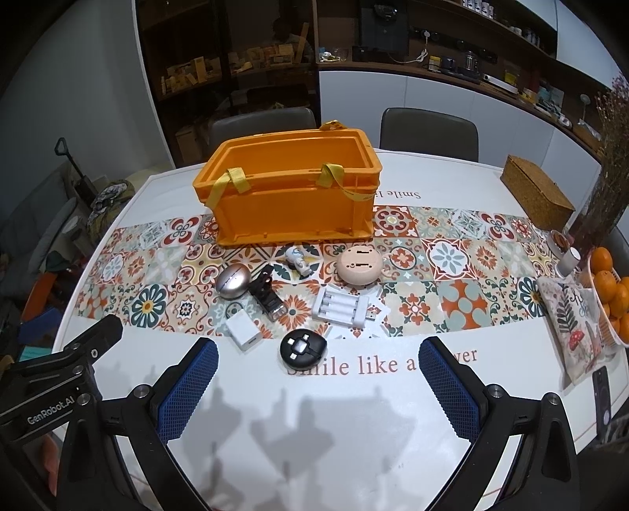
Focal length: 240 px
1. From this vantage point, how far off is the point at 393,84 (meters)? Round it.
0.80
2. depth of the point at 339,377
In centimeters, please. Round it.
29
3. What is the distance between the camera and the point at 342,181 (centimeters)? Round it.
32
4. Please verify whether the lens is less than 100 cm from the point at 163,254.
Yes
